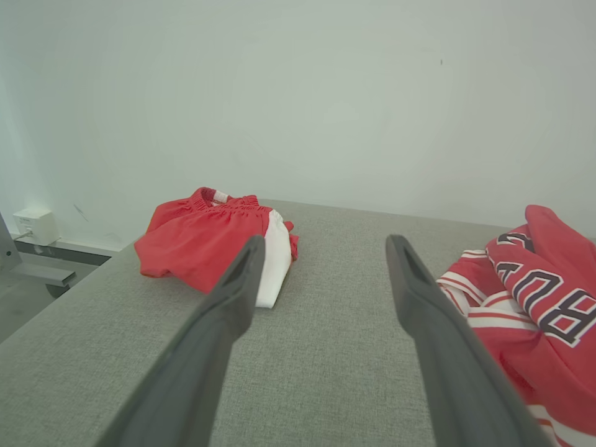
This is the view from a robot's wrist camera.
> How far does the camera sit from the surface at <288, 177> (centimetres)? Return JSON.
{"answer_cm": 68.9}
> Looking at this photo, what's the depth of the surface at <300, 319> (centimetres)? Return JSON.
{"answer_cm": 27.1}
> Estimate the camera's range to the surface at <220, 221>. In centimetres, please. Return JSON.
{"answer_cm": 33.3}
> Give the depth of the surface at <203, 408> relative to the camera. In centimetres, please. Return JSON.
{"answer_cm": 6.5}
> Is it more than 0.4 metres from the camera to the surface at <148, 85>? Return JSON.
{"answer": true}
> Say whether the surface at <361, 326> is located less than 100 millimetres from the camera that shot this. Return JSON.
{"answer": false}
